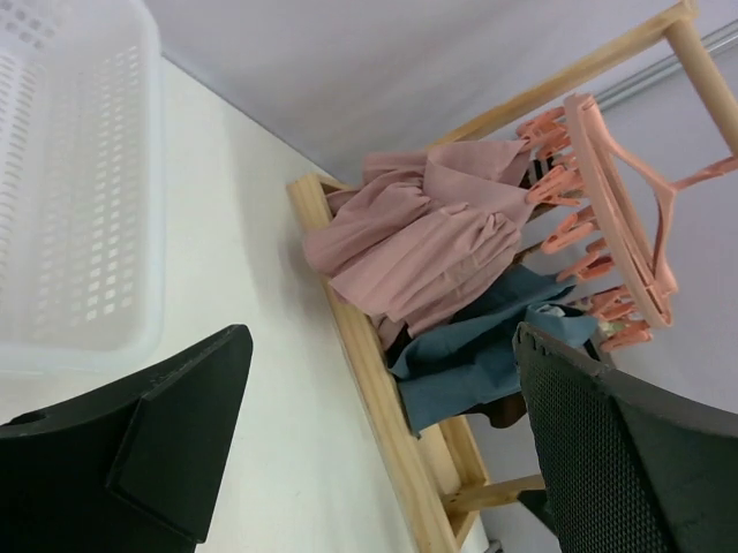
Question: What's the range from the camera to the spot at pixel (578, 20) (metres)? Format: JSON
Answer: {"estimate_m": 0.720}

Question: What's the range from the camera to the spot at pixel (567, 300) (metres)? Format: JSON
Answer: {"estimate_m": 0.542}

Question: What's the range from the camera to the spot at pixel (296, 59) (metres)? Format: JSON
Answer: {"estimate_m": 0.651}

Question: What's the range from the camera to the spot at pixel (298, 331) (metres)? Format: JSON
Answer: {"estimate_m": 0.570}

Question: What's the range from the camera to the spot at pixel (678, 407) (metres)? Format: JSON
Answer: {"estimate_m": 0.080}

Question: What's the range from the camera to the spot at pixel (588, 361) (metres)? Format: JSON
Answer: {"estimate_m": 0.108}

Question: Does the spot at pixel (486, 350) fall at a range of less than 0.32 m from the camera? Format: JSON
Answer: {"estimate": false}

